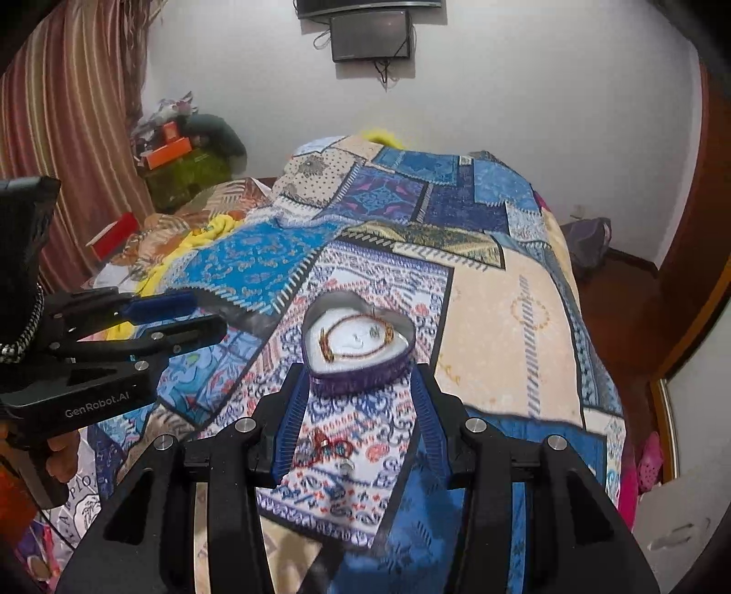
<question>Taking 5 inches as the threshold, is the bed @ (516, 293) beyond it from the camera? Answer yes or no.</question>
<answer>yes</answer>
<question>Taking 1.6 inches as the threshold, is point (555, 438) beyond it from the camera? Answer yes or no.</question>
<answer>yes</answer>
<question>Taking 100 inches as the threshold, is point (228, 176) beyond it from the camera? Answer yes or no.</question>
<answer>no</answer>
<question>Taking 6 inches as the threshold, is the heart-shaped box @ (359, 350) beyond it from the camera? Answer yes or no.</question>
<answer>yes</answer>
<question>Taking 5.3 inches as the threshold, is point (345, 306) beyond it from the camera? Answer yes or no.</question>
<answer>yes</answer>
<question>Taking 3.8 inches as the threshold, is point (218, 407) beyond it from the camera? Answer yes or no.</question>
<answer>yes</answer>
<question>I want to know how far point (511, 200) is from the camera. I need it in inches. Roughly is fine.</question>
<answer>About 23 inches.</answer>
<question>At what distance from the camera does point (310, 121) appear? I need it in inches. Roughly is fine.</question>
<answer>53 inches from the camera.</answer>
